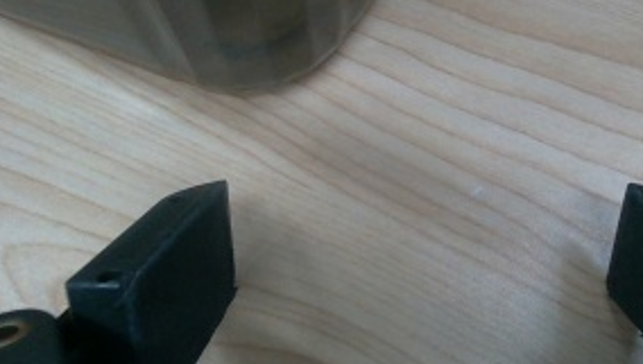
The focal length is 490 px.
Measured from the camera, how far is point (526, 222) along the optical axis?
0.339ft

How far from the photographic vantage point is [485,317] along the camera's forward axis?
95mm

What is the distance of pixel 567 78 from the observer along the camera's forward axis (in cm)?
12.1

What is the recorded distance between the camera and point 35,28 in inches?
5.77

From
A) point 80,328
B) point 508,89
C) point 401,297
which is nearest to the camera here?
point 80,328

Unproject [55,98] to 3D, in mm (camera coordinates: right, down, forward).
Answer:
(-68, -21, 133)

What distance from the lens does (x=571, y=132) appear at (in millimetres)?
113

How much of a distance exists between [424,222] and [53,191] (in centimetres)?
8.5

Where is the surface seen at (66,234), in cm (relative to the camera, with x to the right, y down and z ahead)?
(-5.6, 1.2, 11.4)

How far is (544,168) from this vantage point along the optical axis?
10.9cm

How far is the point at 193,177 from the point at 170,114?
0.80 inches

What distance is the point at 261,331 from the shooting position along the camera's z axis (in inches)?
3.86

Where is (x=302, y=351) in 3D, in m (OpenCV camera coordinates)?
(-0.004, 0.033, 0.095)

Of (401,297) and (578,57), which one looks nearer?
(401,297)

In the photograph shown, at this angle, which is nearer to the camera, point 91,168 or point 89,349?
point 89,349

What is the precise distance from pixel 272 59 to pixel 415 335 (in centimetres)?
6.9

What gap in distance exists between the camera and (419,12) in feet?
0.449

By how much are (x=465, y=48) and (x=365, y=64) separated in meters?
0.027

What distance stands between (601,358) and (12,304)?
11.8 centimetres

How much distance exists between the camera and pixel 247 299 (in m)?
0.102

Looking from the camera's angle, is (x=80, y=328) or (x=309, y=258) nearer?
(x=80, y=328)

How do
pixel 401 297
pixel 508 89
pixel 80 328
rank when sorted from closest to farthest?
pixel 80 328
pixel 401 297
pixel 508 89

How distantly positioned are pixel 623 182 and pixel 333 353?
0.247 feet
